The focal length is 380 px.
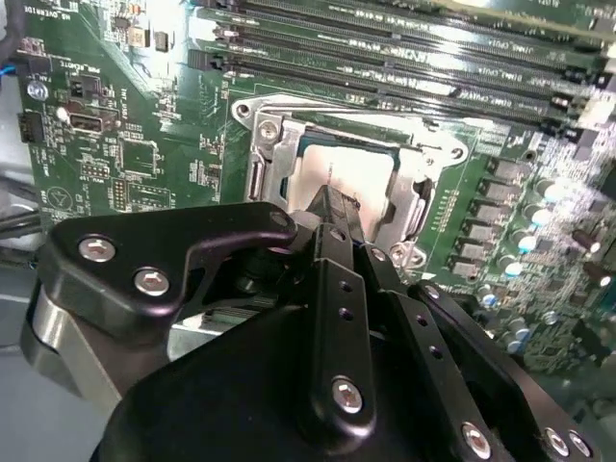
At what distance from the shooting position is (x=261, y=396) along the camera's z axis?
66 millimetres

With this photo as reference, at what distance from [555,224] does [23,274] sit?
0.958 ft

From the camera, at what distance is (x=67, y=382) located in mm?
78

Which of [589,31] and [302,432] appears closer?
[302,432]

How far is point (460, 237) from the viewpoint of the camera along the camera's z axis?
18.7 cm

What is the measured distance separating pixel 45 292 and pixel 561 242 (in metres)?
0.210

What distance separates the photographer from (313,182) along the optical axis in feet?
0.556

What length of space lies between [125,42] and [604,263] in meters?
0.244

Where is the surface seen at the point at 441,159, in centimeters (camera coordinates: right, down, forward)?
(5.9, -3.0, 16.7)

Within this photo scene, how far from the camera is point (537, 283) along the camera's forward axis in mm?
199

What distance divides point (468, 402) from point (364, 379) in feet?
0.080

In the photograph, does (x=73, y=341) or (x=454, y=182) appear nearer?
(x=73, y=341)

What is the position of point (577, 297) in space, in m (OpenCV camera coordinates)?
(0.145, 0.037, 0.202)

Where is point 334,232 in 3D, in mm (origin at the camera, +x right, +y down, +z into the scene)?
(9, 1, 128)

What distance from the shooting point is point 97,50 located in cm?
15.5

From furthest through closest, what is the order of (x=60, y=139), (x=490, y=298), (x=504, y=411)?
(x=490, y=298), (x=60, y=139), (x=504, y=411)

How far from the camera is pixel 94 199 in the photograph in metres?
0.186

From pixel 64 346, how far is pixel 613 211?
22.1cm

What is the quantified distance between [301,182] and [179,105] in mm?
62

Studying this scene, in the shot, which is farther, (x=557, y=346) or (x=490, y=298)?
(x=557, y=346)

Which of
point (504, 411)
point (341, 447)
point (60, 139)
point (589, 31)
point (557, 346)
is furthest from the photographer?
point (557, 346)

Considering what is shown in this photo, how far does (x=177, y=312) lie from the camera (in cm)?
7.2

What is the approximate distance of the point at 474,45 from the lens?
0.146m
